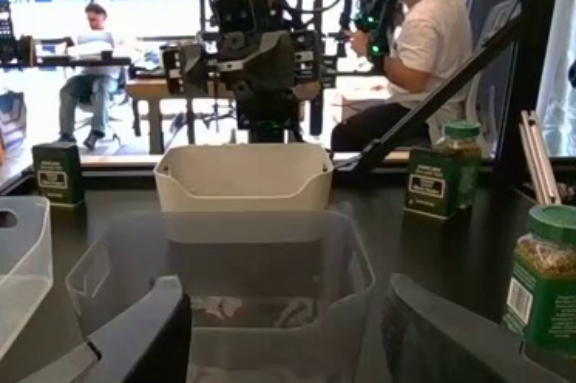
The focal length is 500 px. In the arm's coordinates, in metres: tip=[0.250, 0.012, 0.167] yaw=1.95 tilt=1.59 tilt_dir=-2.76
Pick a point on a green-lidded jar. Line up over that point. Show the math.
Green-lidded jar: at (558, 274)
Going straight down, the gripper lands: below the picture
Offset right in the picture ≈ 0.213 m
Offset up in the picture ≈ 0.224 m
Picture right, in the arm's axes = (cos(yaw), sin(yaw)) = (cos(1.95), sin(1.95)) = (-0.370, 0.929)
Picture up, in the arm's axes = (-sin(yaw), cos(yaw)) = (-0.929, -0.370)
Move = offset right * picture right + offset up * picture up = 0.213 * (-0.370, 0.929) + 0.224 * (-0.929, -0.370) = (-0.287, 0.115) m
Goal = tip + move = (0.250, 0.012) + (-0.287, 0.115) = (-0.037, 0.127) m
Distance to move = sqrt((-0.287)^2 + 0.115^2) = 0.309 m
Lined up already (within 0.02 m)? 0.309 >= 0.02, so no
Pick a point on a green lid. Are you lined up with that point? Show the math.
Green lid: at (561, 224)
Going straight down, the gripper lands: below the picture
Offset right in the picture ≈ 0.214 m
Offset up in the picture ≈ 0.232 m
Picture right, in the arm's axes = (cos(yaw), sin(yaw)) = (cos(1.95), sin(1.95)) = (-0.370, 0.929)
Picture up, in the arm's axes = (-sin(yaw), cos(yaw)) = (-0.929, -0.370)
Move = offset right * picture right + offset up * picture up = 0.214 * (-0.370, 0.929) + 0.232 * (-0.929, -0.370) = (-0.295, 0.113) m
Goal = tip + move = (0.250, 0.012) + (-0.295, 0.113) = (-0.045, 0.125) m
Distance to move = sqrt((-0.295)^2 + 0.113^2) = 0.316 m
Lined up (within 0.02 m)? 0.316 >= 0.02, so no
